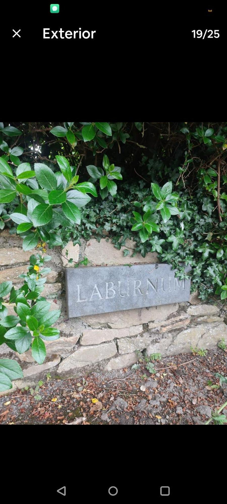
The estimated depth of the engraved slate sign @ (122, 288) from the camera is 115 cm.
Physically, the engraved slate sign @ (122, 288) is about 52 cm in length.
